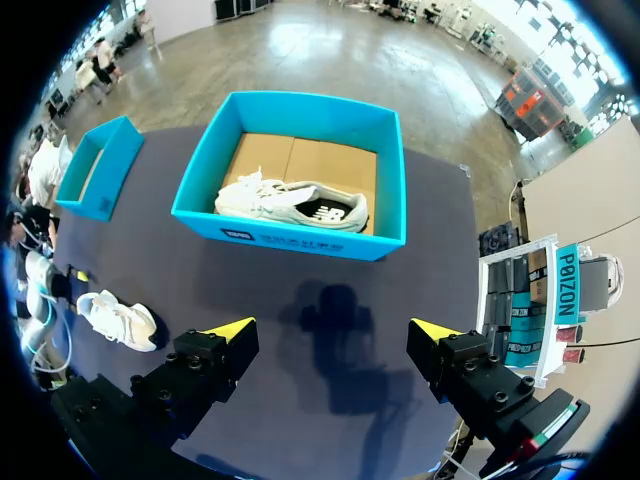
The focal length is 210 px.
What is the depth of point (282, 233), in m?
0.303
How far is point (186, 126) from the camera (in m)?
0.452
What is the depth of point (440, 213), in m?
0.490
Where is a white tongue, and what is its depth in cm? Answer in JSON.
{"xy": [294, 197], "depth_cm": 31.7}
